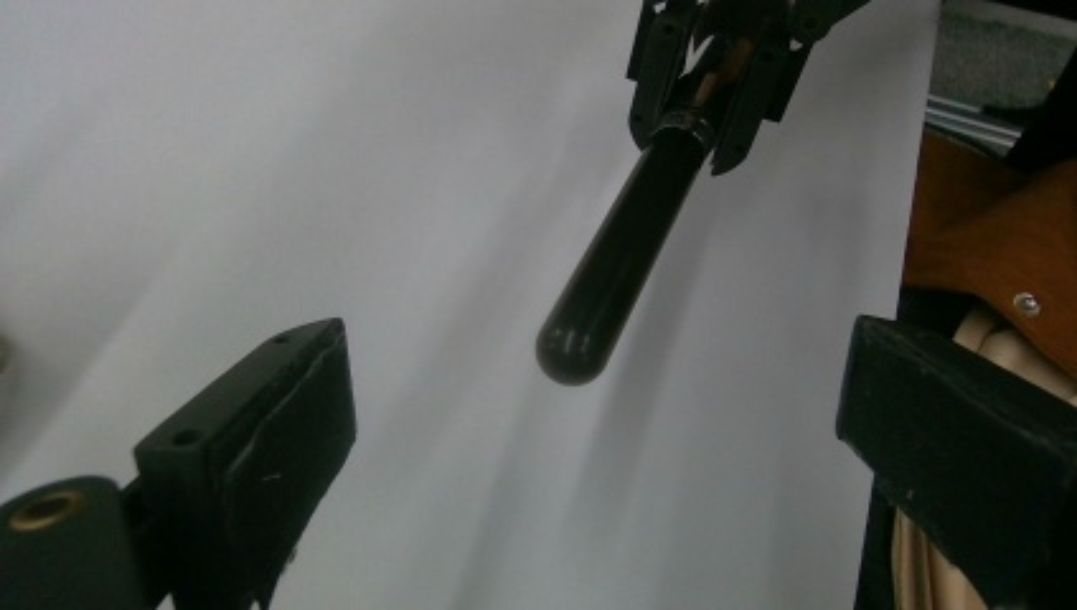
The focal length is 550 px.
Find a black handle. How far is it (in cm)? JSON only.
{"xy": [588, 316], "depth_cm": 12.1}
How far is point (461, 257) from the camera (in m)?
0.218
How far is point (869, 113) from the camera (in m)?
0.258
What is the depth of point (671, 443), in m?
0.189
